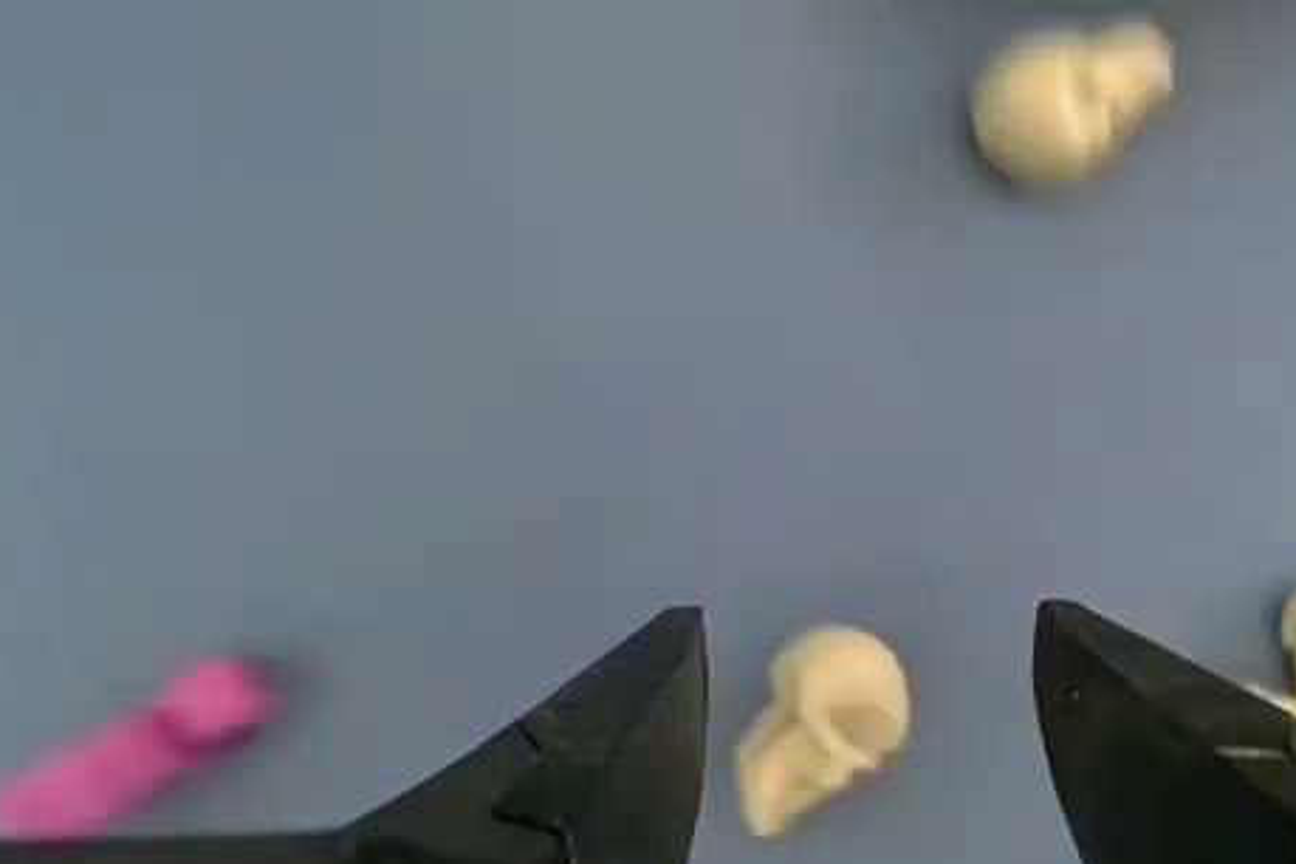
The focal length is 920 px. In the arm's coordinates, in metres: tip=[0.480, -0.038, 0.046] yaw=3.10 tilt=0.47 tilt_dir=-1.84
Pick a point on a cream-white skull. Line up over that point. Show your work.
Cream-white skull: at (831, 724)
Spot straight below the gripper: (818, 642)
Error right in the picture ≈ 0.001 m
Error up in the picture ≈ -0.012 m
Picture right, in the arm's axes = (cos(yaw), sin(yaw)) = (cos(3.10), sin(3.10)) = (-0.999, 0.042)
Picture up, in the arm's axes = (-sin(yaw), cos(yaw)) = (-0.042, -0.999)
Move = error right × picture right + error up × picture up = 0.001 × (-0.999, 0.042) + (-0.012) × (-0.042, -0.999) = (0.000, 0.012) m
Goal = tip + move = (0.480, -0.038) + (0.000, 0.012) = (0.480, -0.026) m
Distance to move = √(0.000² + 0.012²) = 0.012 m
Lined up before the move (within 0.02 m)? 0.012 < 0.02, so yes
